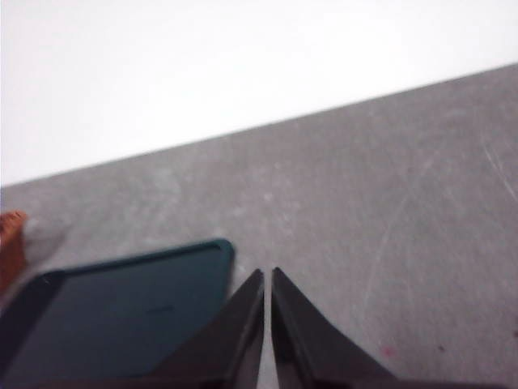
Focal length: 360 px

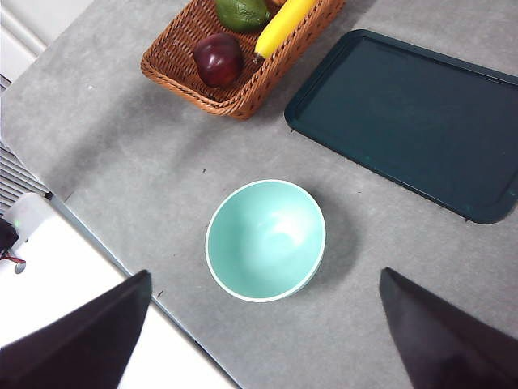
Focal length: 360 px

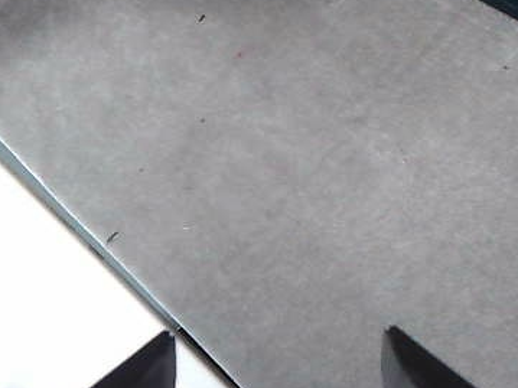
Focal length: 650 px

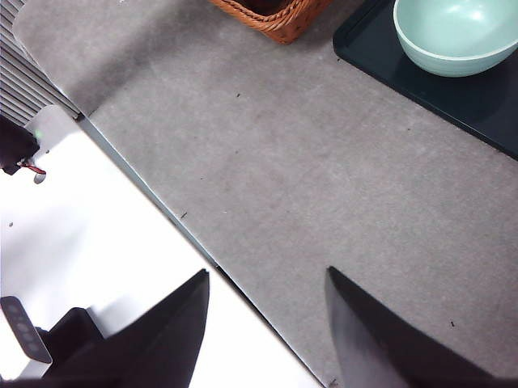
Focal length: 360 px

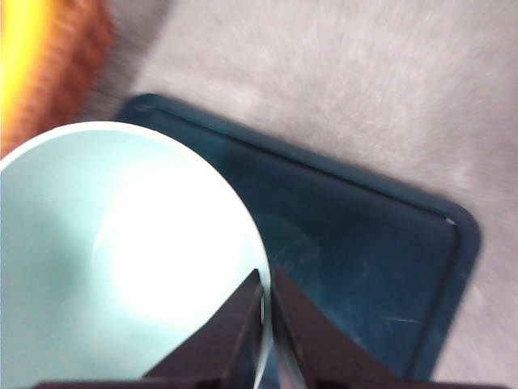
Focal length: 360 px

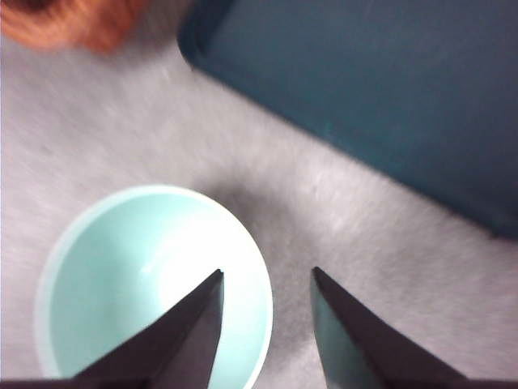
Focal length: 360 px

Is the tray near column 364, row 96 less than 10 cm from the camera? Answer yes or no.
No.
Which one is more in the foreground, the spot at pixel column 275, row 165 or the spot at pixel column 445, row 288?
Comparing how far the spot at pixel column 275, row 165 and the spot at pixel column 445, row 288 are from the camera, the nearer is the spot at pixel column 445, row 288.
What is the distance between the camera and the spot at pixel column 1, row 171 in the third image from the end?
The photo places the spot at pixel column 1, row 171 in the third image from the end at a depth of 50.5 cm.
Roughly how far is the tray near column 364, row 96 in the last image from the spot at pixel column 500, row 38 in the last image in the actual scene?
The spot at pixel column 500, row 38 in the last image lies at a distance from the tray near column 364, row 96 in the last image of about 8.7 cm.
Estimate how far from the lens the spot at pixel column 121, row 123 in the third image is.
The depth at the spot at pixel column 121, row 123 in the third image is 42.8 cm.
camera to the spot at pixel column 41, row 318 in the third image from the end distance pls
The depth of the spot at pixel column 41, row 318 in the third image from the end is 39.9 cm.
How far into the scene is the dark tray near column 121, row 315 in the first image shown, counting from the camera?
The estimated depth of the dark tray near column 121, row 315 in the first image shown from the camera is 36.6 cm.
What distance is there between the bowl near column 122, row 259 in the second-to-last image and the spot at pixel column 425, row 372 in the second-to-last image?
The 3D distance between the bowl near column 122, row 259 in the second-to-last image and the spot at pixel column 425, row 372 in the second-to-last image comes to 18.1 cm.
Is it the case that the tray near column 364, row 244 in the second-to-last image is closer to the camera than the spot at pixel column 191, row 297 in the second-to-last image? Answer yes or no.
No.
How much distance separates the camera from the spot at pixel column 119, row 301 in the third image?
Looking through the camera, the spot at pixel column 119, row 301 in the third image is about 38.1 cm away.
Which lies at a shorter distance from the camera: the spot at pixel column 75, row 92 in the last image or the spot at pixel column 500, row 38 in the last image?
Between the spot at pixel column 75, row 92 in the last image and the spot at pixel column 500, row 38 in the last image, the lens is nearest to the spot at pixel column 500, row 38 in the last image.
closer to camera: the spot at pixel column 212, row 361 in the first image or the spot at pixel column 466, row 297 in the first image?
Of the spot at pixel column 212, row 361 in the first image and the spot at pixel column 466, row 297 in the first image, nearest the camera position is the spot at pixel column 212, row 361 in the first image.
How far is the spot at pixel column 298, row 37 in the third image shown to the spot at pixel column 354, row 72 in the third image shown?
The Euclidean distance from the spot at pixel column 298, row 37 in the third image shown to the spot at pixel column 354, row 72 in the third image shown measures 4.6 cm.
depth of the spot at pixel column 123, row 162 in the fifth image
The depth at the spot at pixel column 123, row 162 in the fifth image is 15.0 cm.
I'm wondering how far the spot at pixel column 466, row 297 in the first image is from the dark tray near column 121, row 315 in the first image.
As the crow flies, the dark tray near column 121, row 315 in the first image to the spot at pixel column 466, row 297 in the first image is 31.4 cm.
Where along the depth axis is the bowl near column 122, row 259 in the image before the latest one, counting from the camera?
The distance from the camera to the bowl near column 122, row 259 in the image before the latest one is 17.4 cm.
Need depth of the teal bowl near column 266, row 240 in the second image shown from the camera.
The camera is separated from the teal bowl near column 266, row 240 in the second image shown by 40.0 cm.
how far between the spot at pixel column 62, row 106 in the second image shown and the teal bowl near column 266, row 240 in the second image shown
The spot at pixel column 62, row 106 in the second image shown and the teal bowl near column 266, row 240 in the second image shown are 45.3 cm apart.
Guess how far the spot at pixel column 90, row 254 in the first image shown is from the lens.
The depth at the spot at pixel column 90, row 254 in the first image shown is 48.3 cm.
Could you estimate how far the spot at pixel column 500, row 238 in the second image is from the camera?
The distance from the camera to the spot at pixel column 500, row 238 in the second image is 33.0 cm.
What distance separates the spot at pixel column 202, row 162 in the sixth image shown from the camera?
Relative to the camera, the spot at pixel column 202, row 162 in the sixth image shown sits at a depth of 24.7 cm.
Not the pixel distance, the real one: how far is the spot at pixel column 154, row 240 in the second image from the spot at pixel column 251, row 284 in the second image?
The vector from the spot at pixel column 154, row 240 in the second image to the spot at pixel column 251, row 284 in the second image has a length of 15.7 cm.
